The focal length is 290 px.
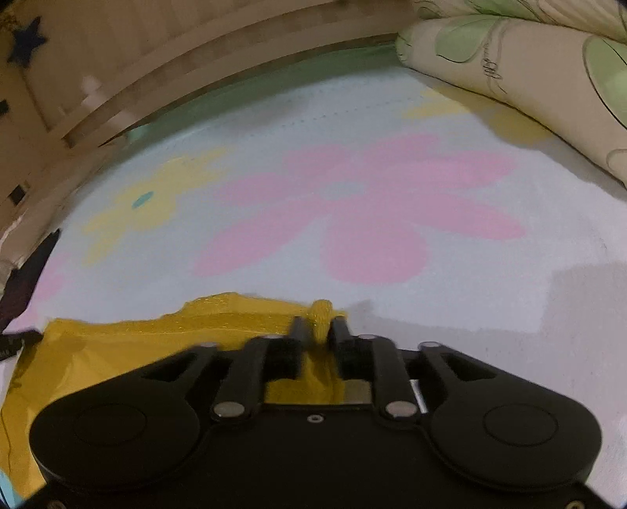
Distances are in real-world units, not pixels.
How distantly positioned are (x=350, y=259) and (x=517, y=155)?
0.670ft

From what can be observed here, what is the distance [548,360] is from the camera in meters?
0.11

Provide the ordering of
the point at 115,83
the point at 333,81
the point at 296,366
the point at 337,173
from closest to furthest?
the point at 296,366 → the point at 337,173 → the point at 333,81 → the point at 115,83

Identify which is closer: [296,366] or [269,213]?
[296,366]

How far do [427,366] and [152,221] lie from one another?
369mm

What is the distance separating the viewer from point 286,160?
0.33m

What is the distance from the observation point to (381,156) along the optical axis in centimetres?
28.1

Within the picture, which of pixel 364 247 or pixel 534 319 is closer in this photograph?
pixel 534 319

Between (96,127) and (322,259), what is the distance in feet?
3.85

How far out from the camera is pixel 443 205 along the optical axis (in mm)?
211

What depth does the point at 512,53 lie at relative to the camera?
0.22 meters

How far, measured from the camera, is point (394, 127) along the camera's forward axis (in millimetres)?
323

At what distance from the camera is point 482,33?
0.26m

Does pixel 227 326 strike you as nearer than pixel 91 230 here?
Yes

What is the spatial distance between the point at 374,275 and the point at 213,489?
16.2cm

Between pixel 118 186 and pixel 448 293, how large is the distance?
643mm

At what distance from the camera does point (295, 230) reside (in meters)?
0.24

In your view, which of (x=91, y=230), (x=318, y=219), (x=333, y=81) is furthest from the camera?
(x=333, y=81)

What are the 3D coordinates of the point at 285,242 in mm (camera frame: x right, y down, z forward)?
(-26, -14, 231)

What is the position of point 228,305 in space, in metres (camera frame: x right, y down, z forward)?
(-0.055, 0.028, 0.170)

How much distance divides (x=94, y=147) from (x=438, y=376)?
4.085 ft

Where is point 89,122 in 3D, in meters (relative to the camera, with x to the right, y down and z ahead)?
(-0.899, -0.538, 0.783)

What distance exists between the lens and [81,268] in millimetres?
331
